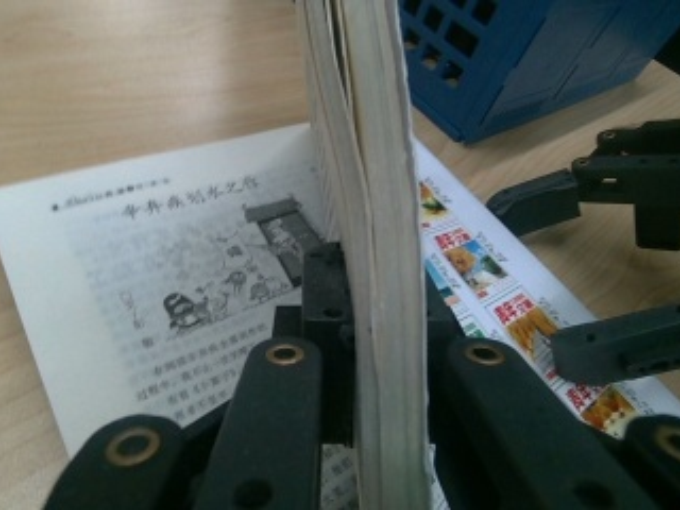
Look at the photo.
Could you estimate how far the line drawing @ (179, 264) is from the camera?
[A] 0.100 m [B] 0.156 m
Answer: B
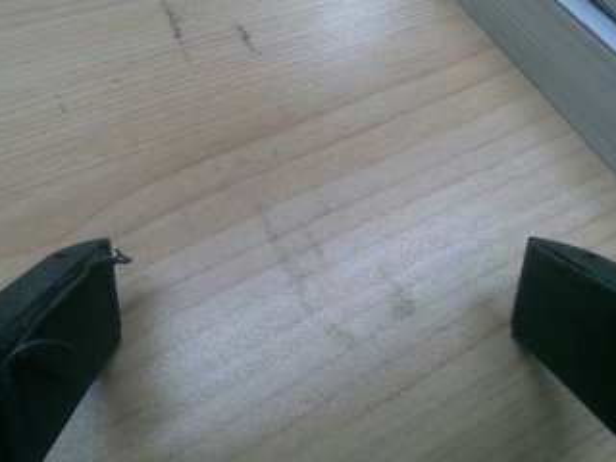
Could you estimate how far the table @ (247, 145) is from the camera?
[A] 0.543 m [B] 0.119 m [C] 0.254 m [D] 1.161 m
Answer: B
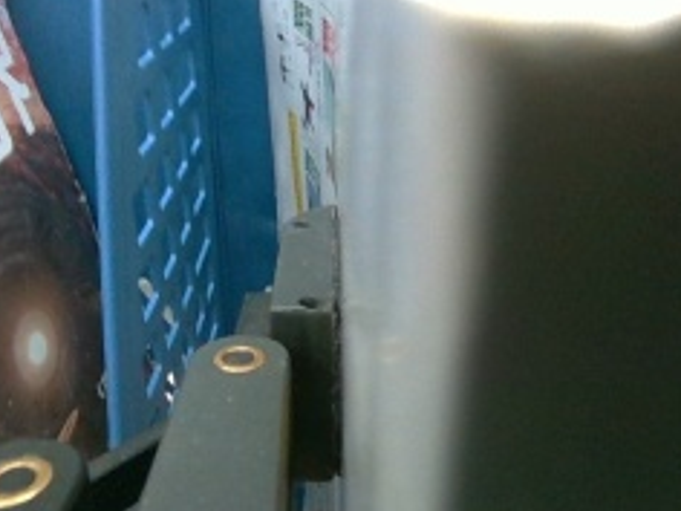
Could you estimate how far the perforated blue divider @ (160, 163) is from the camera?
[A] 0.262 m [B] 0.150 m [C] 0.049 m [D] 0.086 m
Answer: B
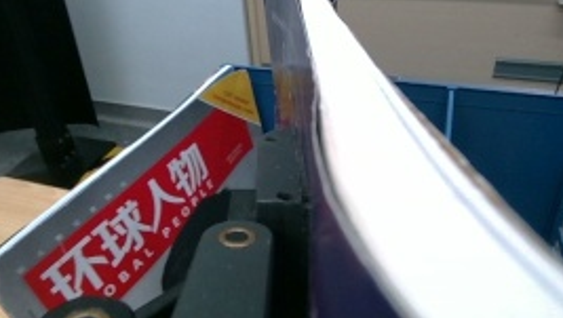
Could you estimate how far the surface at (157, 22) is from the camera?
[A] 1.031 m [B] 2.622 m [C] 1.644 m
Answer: C
